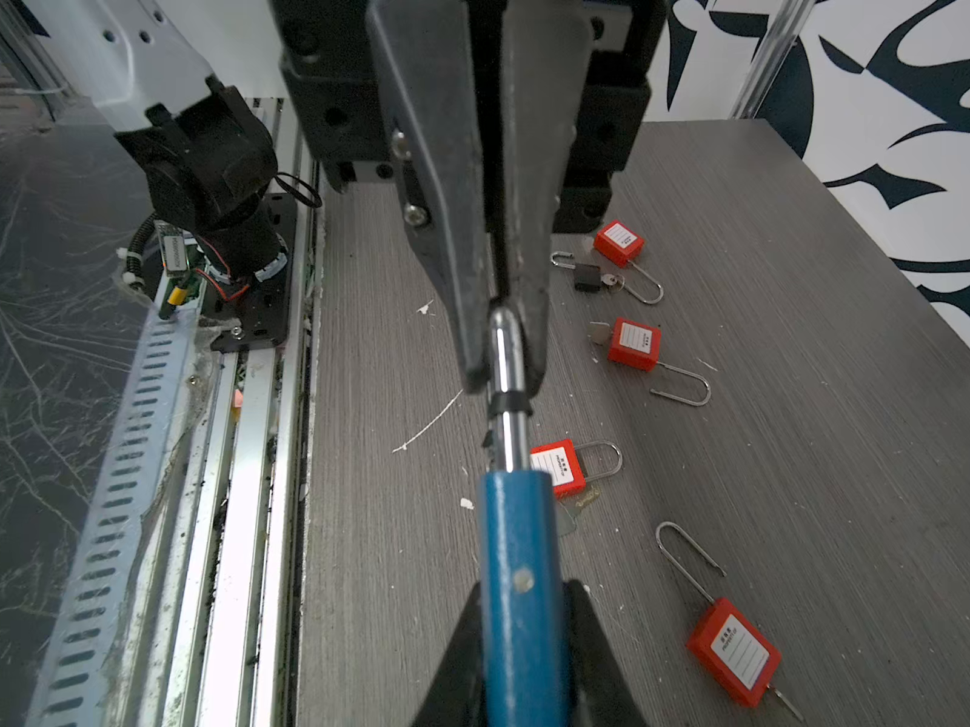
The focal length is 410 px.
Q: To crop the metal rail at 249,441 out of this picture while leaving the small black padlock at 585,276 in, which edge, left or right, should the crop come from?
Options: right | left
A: left
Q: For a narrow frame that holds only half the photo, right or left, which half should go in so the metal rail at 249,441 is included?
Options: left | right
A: left
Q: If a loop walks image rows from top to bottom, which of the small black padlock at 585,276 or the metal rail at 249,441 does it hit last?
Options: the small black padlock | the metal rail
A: the metal rail
